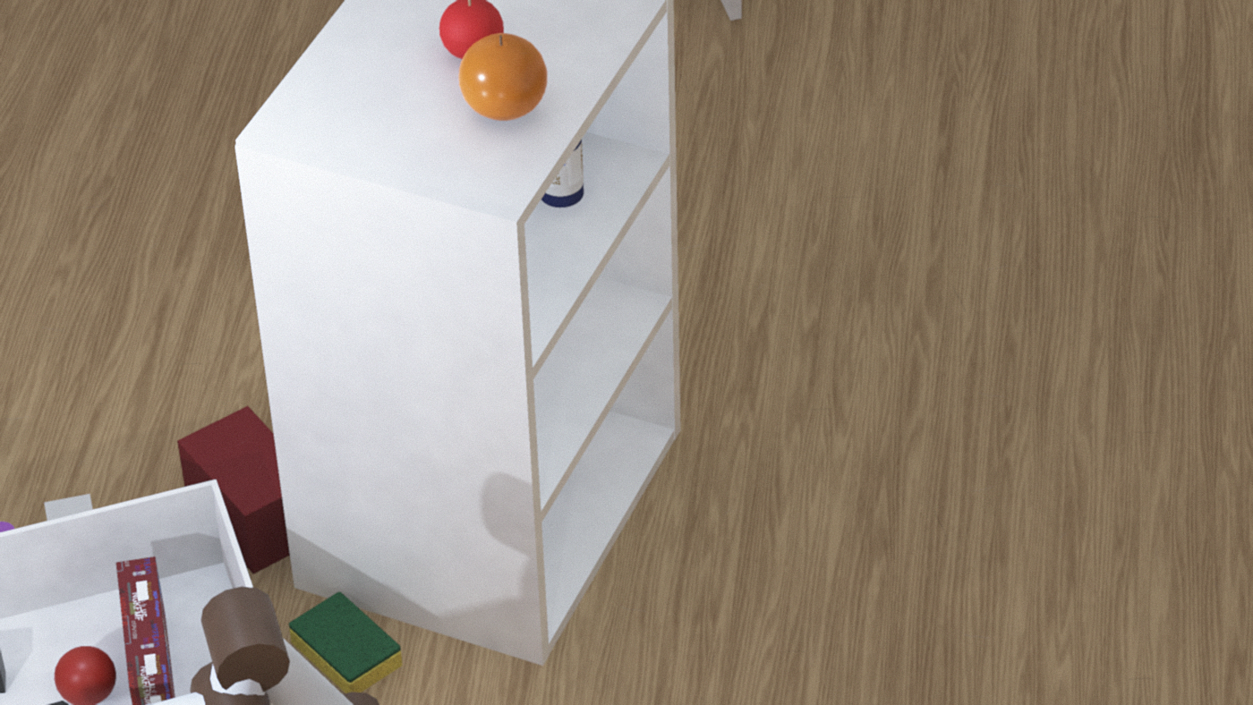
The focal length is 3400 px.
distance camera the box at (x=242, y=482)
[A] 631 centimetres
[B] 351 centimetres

B

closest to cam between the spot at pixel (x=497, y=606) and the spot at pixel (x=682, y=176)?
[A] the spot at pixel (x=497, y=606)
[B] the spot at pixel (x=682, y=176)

A

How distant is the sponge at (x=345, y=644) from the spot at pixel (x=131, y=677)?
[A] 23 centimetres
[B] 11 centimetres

A

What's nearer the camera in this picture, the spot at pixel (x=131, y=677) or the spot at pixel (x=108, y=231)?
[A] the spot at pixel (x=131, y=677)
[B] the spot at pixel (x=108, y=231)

A

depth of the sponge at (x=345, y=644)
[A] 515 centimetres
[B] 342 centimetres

B

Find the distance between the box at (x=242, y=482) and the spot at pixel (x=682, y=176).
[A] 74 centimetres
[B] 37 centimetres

A

